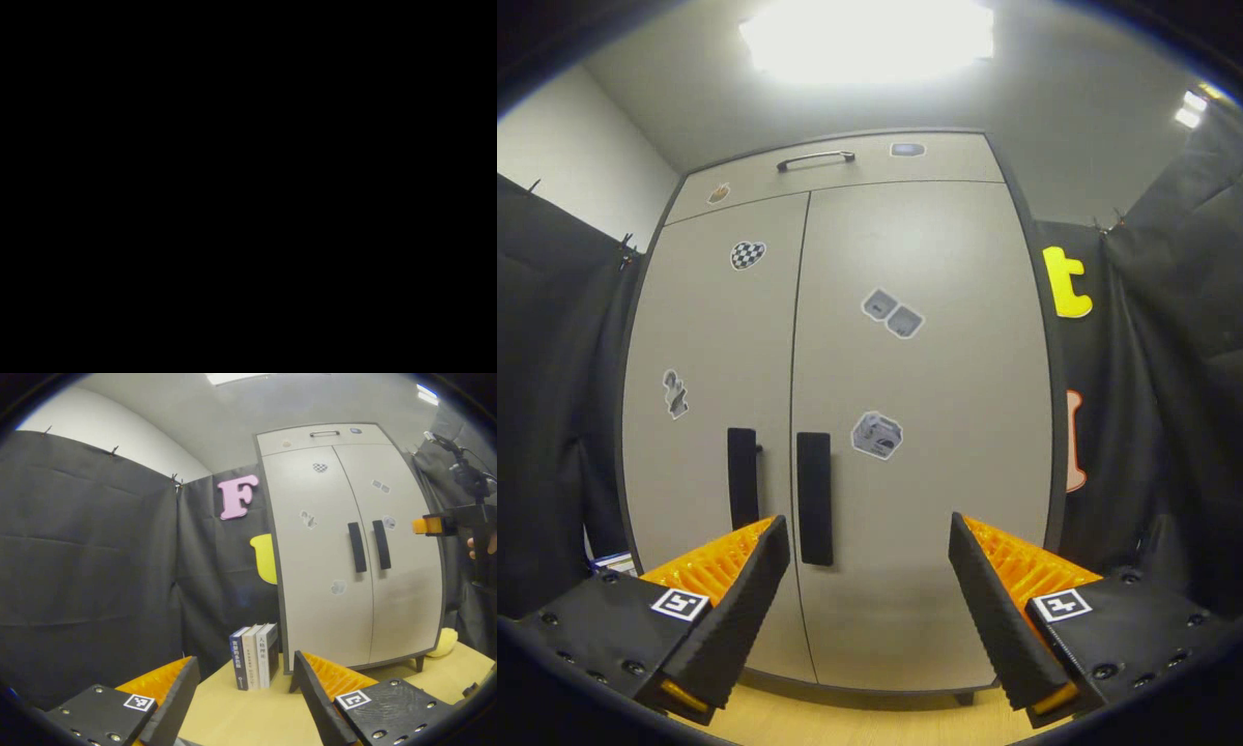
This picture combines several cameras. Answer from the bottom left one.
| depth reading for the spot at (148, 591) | 946 millimetres |
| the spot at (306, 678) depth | 102 millimetres |
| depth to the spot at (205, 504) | 1250 millimetres |
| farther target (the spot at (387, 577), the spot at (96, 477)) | The spot at (96, 477) |
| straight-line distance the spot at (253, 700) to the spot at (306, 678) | 667 millimetres |
